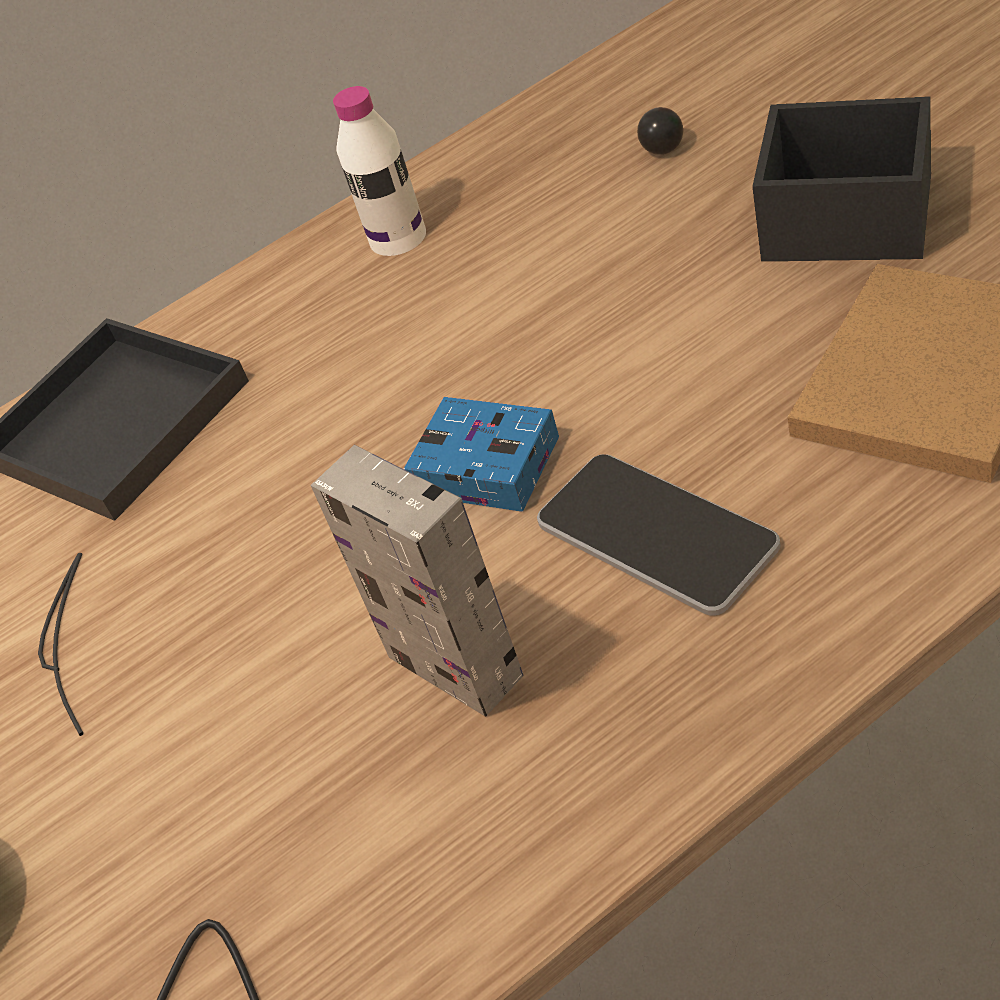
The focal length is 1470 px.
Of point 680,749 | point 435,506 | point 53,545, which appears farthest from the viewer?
point 53,545

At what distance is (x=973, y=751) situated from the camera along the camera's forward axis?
168.4cm

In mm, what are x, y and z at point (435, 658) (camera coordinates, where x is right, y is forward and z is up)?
(-40, 906, -97)

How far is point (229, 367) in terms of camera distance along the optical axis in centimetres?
117.7

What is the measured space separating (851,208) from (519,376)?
0.277 metres

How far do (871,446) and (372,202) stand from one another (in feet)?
1.575

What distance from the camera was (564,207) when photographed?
1.263 m

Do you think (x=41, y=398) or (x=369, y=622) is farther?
(x=41, y=398)

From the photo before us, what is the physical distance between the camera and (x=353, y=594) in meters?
1.013

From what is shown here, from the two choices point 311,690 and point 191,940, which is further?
point 311,690

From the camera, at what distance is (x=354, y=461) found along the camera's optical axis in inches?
33.56

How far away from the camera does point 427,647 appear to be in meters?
0.902

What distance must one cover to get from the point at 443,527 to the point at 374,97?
2313 millimetres

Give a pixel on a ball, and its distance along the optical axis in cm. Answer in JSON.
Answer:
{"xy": [660, 130], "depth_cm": 125.4}

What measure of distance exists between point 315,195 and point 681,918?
5.360ft

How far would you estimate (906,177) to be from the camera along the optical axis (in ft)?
3.519

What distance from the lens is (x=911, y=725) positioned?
1724 mm

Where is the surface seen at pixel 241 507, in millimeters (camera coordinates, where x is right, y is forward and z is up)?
(-192, 1097, -6)
